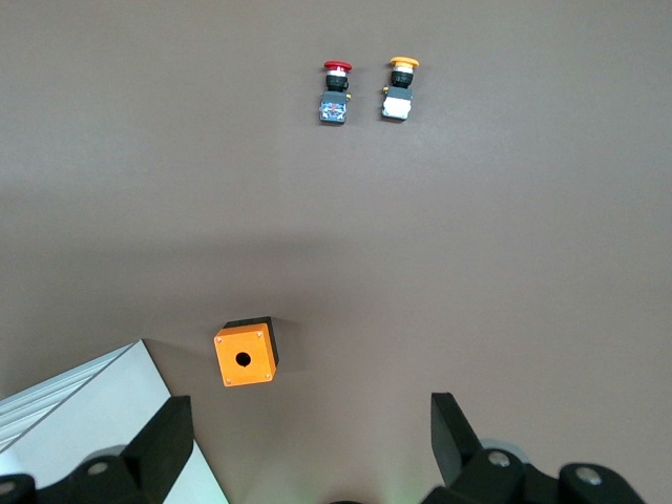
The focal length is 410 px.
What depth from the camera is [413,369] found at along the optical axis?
641mm

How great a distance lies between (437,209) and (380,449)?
403 mm

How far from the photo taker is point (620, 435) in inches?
25.68

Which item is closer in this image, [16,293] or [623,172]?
[623,172]

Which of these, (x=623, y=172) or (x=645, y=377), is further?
(x=645, y=377)

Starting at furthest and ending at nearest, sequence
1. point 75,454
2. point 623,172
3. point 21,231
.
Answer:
point 21,231 > point 623,172 > point 75,454

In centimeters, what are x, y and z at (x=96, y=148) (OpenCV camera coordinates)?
(-35.6, -15.4, 59.1)

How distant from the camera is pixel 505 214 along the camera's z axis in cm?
59.4

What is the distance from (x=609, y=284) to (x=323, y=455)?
1.724 ft

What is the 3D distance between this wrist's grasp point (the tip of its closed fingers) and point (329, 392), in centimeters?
51.4

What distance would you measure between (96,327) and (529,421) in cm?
71.2

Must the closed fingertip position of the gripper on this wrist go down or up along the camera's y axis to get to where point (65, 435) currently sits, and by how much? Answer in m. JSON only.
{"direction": "down", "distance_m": 0.137}

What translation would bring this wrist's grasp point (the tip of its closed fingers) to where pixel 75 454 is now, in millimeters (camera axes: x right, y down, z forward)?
(-275, 158, 272)

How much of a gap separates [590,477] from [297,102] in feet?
1.84

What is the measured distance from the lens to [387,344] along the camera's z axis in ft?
2.08

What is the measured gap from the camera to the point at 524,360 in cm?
63.4

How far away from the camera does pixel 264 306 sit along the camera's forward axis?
62.8cm

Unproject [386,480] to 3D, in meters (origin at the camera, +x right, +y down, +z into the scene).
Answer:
(0.081, 0.381, 0.679)

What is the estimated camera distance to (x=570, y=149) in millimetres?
575

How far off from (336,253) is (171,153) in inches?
11.09

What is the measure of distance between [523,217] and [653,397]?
0.36m

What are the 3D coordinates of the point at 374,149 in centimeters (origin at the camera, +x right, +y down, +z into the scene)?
(5.1, -14.9, 58.2)

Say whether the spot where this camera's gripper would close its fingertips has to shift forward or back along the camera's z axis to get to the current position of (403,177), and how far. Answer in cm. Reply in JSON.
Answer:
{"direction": "forward", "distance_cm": 42.4}

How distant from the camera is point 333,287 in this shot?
62.0 cm

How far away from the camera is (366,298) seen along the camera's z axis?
2.041ft

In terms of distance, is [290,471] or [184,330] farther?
[290,471]

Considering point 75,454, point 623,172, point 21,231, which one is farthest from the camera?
point 21,231
